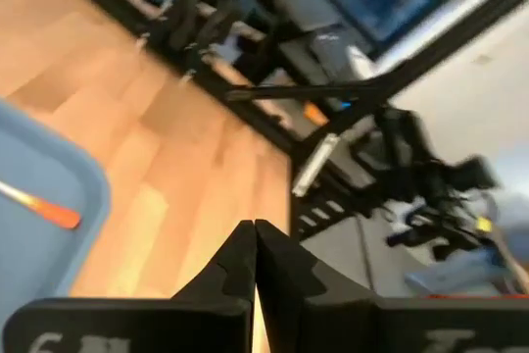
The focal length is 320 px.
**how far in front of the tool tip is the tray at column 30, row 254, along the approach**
15.7 cm.

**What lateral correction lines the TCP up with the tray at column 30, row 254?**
Left: 18.8 cm.

